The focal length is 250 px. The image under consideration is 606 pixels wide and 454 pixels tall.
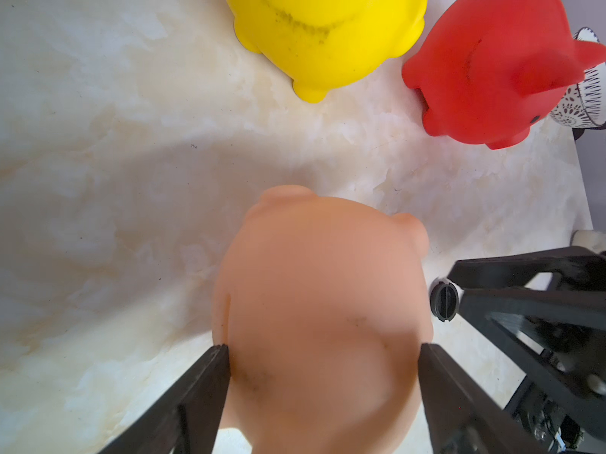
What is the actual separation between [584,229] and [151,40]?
598mm

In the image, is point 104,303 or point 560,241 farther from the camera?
point 560,241

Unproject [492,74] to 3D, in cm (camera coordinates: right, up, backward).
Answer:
(13.5, 10.1, -16.7)

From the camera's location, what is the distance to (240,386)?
0.10 metres

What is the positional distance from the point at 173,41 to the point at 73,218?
0.360 ft

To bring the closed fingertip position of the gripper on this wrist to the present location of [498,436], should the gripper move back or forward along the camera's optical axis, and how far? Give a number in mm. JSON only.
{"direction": "back", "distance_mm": 42}

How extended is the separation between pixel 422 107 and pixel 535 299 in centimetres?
19.1

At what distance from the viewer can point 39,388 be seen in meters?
0.13

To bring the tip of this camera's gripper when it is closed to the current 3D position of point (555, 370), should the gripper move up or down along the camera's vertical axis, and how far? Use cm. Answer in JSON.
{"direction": "down", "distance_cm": 2.4}

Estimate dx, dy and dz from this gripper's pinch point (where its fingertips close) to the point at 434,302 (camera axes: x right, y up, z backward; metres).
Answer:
(0.119, -0.020, -0.141)

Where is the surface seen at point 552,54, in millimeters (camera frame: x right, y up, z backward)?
(164, 106, -151)

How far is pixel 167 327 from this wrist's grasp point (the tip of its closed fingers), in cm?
10.2

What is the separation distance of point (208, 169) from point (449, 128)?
0.20 metres

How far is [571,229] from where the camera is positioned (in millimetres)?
380

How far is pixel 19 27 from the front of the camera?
0.13 metres

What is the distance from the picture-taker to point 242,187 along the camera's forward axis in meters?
0.17

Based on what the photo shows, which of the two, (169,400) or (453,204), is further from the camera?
(453,204)

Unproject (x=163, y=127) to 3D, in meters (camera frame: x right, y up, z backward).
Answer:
(-0.081, 0.055, -0.154)

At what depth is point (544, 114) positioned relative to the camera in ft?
0.59

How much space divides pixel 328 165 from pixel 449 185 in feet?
0.49

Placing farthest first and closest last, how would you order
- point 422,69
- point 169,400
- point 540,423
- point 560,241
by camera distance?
point 560,241 → point 540,423 → point 422,69 → point 169,400

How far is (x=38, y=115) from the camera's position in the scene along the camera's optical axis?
0.13 meters

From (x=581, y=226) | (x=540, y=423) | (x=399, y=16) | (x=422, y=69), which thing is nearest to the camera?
(x=399, y=16)

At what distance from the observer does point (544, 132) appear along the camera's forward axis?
0.35 meters

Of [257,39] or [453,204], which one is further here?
[453,204]

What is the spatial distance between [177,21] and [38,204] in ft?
0.40

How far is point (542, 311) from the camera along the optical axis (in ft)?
0.39
